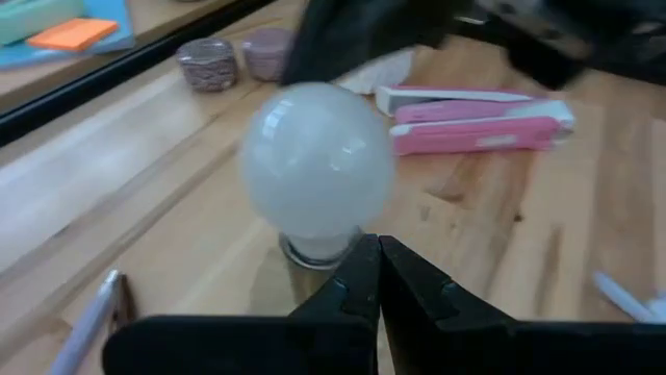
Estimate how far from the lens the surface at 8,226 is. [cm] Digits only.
25.9
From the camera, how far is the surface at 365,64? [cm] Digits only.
14.6
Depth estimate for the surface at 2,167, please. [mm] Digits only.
301
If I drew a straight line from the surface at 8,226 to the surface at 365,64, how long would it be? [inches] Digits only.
11.9
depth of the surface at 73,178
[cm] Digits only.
29.2
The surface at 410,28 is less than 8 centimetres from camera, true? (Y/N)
N
